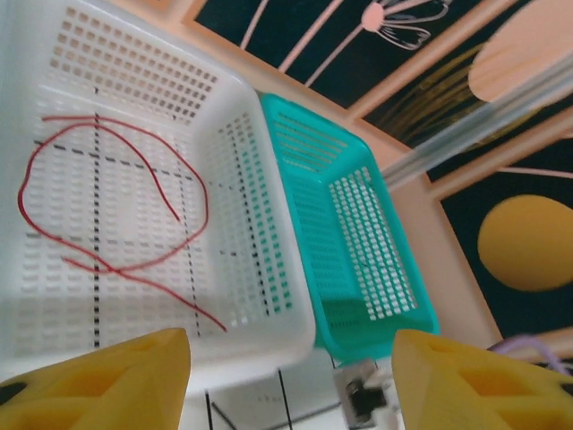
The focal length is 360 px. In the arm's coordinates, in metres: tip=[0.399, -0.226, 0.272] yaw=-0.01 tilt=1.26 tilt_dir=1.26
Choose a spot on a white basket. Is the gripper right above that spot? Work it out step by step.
White basket: at (260, 296)
Going straight down, the gripper lands: below the picture
Gap right in the picture ≈ 0.145 m
Gap up in the picture ≈ 0.134 m
Picture right, in the arm's axes = (cos(yaw), sin(yaw)) = (cos(-0.01), sin(-0.01)) = (1.000, -0.010)
Picture up, in the arm's axes = (-sin(yaw), cos(yaw)) = (0.010, 1.000)
Move = gap right · picture right + gap up · picture up = 0.145 · (1.000, -0.010) + 0.134 · (0.010, 1.000) = (0.146, 0.133) m
Goal = tip + move = (0.399, -0.226) + (0.146, 0.133) = (0.545, -0.093) m
Length of the move = √(0.146² + 0.133²) = 0.197 m
Lined up (within 0.02 m)? 0.197 ≥ 0.02, so no
